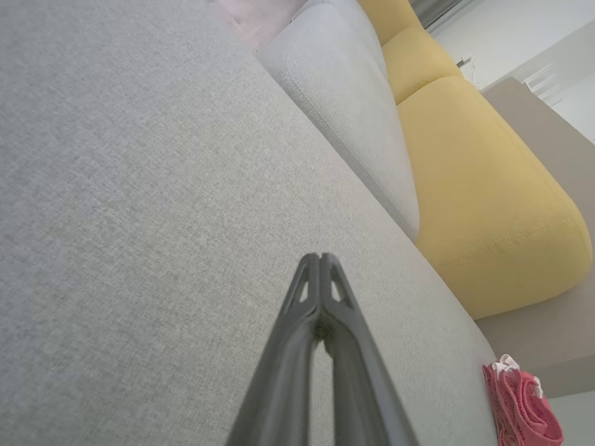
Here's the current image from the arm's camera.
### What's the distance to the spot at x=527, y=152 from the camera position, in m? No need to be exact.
0.84 meters

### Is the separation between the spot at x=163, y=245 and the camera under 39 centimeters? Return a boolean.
true

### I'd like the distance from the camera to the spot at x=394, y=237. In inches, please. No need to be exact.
18 inches

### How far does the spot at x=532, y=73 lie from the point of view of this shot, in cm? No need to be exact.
157 centimeters

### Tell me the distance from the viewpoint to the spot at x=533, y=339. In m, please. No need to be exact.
0.75 meters

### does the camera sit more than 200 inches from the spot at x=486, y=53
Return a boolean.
false

